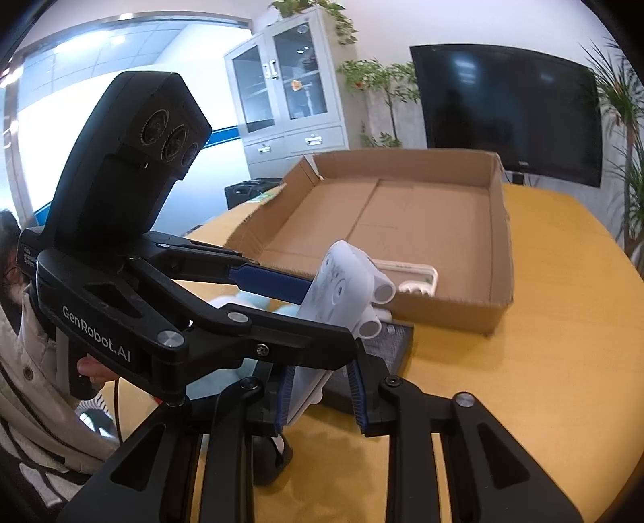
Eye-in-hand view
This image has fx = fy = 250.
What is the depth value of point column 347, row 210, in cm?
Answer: 46.4
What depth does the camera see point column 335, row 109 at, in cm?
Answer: 106.9
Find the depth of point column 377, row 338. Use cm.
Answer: 21.7
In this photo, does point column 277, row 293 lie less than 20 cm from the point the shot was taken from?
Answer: Yes.
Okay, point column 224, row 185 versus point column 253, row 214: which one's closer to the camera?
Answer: point column 253, row 214
